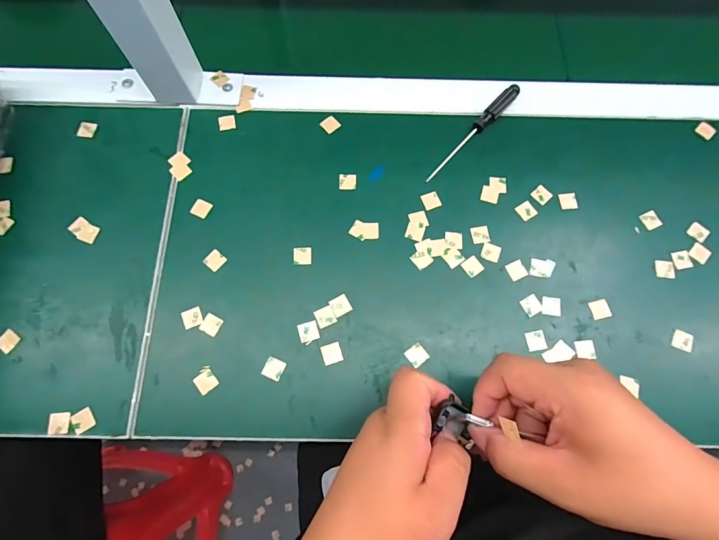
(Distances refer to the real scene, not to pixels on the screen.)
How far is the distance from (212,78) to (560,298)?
0.387 m

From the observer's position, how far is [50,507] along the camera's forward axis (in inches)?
18.00

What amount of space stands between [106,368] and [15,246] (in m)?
0.146

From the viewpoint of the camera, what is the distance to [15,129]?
1.199ft

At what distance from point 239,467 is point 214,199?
81.8 centimetres

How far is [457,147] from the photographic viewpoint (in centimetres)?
36.2

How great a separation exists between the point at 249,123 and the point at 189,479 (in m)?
0.789

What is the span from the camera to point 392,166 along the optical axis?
0.357 meters

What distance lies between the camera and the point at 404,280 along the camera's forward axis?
32.7 cm

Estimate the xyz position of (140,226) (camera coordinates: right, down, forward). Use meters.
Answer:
(-0.193, -0.039, 0.335)

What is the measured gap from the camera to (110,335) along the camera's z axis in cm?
31.0

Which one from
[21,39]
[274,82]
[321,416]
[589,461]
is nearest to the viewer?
[589,461]

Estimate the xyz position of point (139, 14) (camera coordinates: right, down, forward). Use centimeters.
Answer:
(-16.4, -19.0, 28.3)

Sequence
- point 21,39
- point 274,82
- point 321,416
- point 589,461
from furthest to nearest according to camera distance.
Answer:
1. point 21,39
2. point 274,82
3. point 321,416
4. point 589,461

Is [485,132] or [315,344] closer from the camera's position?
[315,344]

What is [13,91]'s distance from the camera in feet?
1.190

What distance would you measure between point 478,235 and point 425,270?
2.32 inches

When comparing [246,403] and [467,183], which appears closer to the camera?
[246,403]

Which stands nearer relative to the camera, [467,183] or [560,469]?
[560,469]

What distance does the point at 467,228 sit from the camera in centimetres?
34.2

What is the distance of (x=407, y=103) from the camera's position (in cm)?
37.5

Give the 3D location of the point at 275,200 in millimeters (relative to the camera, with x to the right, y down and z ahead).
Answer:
(-77, -64, 349)

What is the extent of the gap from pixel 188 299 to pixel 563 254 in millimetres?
327
